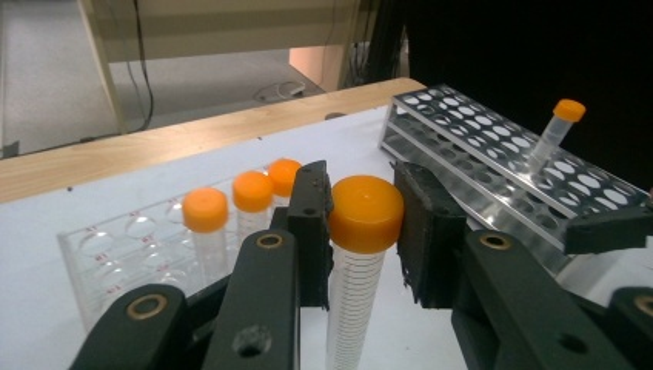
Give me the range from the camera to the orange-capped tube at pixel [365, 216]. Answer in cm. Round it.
Estimated at 9 cm.
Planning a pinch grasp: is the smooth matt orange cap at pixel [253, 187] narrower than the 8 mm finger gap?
Nope.
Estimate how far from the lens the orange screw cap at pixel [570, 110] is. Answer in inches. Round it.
Depth: 11 in.
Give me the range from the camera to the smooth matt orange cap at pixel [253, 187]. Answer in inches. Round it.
About 7 in.
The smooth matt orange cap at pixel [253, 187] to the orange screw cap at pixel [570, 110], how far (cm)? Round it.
approx 29 cm
